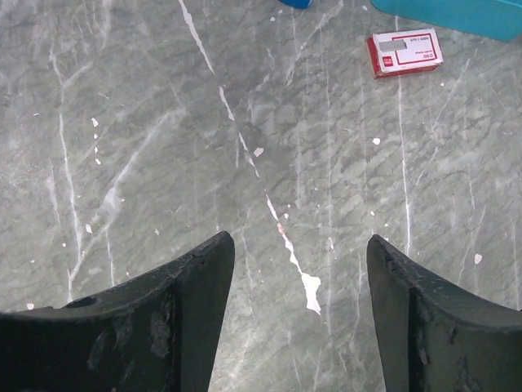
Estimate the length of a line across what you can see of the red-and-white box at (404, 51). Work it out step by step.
Actual size ≈ 3.9 cm
Edges: (402, 32), (408, 72)
Size in pixels = sqrt((408 - 402)^2 + (72 - 32)^2) = 40 px
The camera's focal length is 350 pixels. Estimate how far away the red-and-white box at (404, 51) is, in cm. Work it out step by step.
Depth = focal length * actual size / size in pixels = 350 * 3.9 / 40 = 34.1 cm
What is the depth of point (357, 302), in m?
0.321
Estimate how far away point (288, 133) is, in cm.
31.3
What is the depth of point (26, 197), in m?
0.258
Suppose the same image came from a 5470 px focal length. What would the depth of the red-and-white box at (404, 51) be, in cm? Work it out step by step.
Depth = focal length * actual size / size in pixels = 5470 * 3.9 / 40 = 533.3 cm
